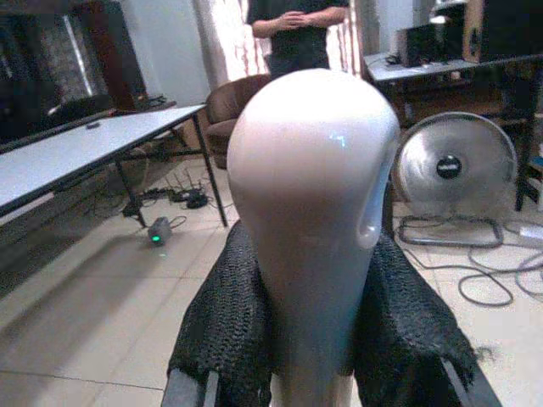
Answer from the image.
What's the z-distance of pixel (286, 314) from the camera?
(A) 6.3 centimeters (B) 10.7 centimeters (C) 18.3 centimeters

A

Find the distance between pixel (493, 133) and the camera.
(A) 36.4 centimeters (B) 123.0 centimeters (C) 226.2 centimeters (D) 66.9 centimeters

B

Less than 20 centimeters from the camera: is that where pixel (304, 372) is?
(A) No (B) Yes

B

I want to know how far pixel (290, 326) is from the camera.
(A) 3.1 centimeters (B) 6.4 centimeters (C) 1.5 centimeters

B

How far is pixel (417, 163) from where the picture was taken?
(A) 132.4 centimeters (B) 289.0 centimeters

A

